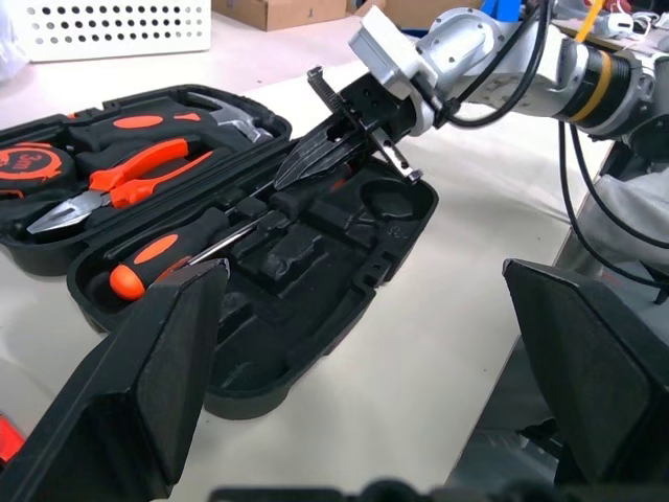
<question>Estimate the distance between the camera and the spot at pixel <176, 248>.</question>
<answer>239 mm.</answer>
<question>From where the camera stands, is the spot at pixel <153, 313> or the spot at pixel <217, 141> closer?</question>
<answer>The spot at pixel <153, 313>.</answer>
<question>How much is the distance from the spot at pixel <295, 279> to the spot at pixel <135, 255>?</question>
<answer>93 mm.</answer>
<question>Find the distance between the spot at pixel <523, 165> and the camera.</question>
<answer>447 mm.</answer>
